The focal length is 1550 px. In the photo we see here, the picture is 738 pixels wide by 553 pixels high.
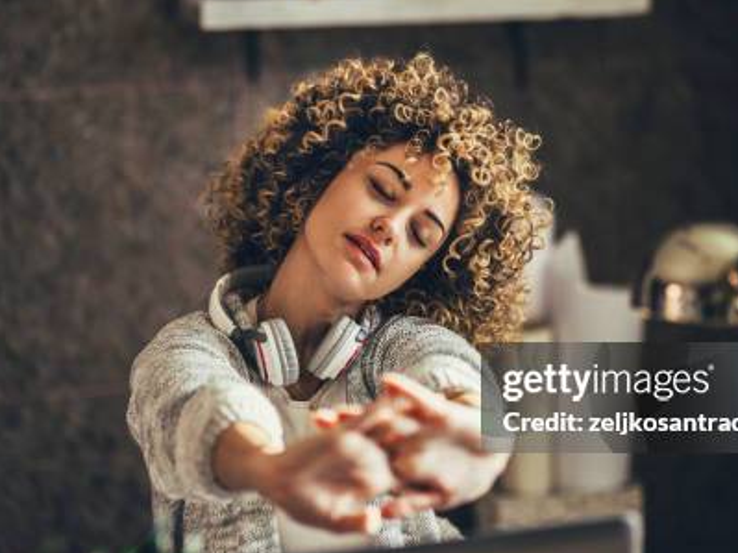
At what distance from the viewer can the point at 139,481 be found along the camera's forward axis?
3012 millimetres

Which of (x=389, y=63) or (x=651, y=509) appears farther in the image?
(x=651, y=509)

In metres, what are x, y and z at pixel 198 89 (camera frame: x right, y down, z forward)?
(-0.32, -0.35, 2.92)

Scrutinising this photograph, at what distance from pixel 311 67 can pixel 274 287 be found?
1373 mm

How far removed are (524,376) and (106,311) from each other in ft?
3.36

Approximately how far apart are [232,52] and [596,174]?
0.80 metres

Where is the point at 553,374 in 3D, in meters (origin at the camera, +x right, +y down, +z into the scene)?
(0.32, 0.17, 2.68)

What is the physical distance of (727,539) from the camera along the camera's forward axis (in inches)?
134

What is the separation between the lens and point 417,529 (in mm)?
1656

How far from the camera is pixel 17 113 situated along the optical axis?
2828 millimetres

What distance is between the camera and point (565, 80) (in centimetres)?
313

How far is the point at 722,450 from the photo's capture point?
3.41m

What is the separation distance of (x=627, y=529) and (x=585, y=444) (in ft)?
5.79

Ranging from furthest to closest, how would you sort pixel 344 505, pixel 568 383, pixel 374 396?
pixel 568 383 → pixel 374 396 → pixel 344 505

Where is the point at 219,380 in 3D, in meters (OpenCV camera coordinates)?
(-0.14, 0.09, 1.41)

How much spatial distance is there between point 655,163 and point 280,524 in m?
1.74

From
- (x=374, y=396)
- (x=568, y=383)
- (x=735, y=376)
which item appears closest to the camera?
(x=374, y=396)

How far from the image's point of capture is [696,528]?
3.38 metres

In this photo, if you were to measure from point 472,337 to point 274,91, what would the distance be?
135cm

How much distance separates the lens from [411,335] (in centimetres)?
162

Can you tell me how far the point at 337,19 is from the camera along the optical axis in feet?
9.06

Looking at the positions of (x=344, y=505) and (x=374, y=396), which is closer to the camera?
(x=344, y=505)
